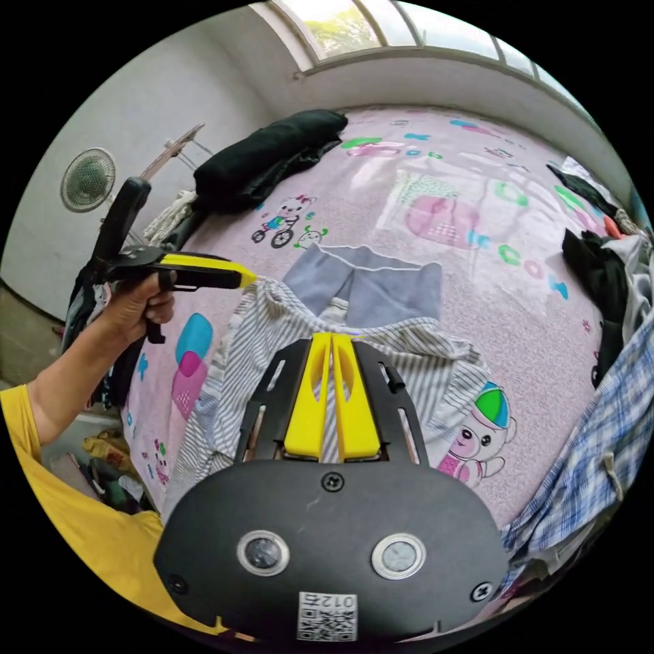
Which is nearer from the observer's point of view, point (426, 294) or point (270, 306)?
point (426, 294)

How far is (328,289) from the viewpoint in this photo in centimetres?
25.7

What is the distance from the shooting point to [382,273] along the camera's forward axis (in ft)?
0.81

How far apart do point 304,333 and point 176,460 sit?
0.39 m

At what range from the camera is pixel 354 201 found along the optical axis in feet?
1.08

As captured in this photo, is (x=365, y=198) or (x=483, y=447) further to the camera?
(x=365, y=198)

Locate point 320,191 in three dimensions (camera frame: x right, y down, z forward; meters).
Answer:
(-0.018, -0.336, 0.383)

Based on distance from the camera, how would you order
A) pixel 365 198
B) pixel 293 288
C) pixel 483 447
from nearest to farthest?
pixel 483 447 → pixel 293 288 → pixel 365 198

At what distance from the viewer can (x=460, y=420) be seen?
6.14 inches

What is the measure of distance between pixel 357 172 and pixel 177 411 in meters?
0.69

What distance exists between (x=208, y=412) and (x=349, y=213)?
0.42 metres

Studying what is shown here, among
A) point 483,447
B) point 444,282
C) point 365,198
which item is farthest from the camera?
point 365,198

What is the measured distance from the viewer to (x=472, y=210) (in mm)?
242

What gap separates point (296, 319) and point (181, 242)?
2.357 ft

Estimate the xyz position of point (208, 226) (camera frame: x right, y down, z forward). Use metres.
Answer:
(-0.431, -0.384, 0.551)

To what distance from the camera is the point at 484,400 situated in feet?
0.54

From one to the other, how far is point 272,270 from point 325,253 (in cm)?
10.6

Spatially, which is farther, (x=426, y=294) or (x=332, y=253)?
(x=332, y=253)

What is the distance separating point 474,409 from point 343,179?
516mm

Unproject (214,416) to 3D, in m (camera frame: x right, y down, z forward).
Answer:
(-0.171, 0.126, 0.244)

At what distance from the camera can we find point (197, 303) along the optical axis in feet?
1.28

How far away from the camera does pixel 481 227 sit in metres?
0.23

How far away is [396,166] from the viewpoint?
341mm
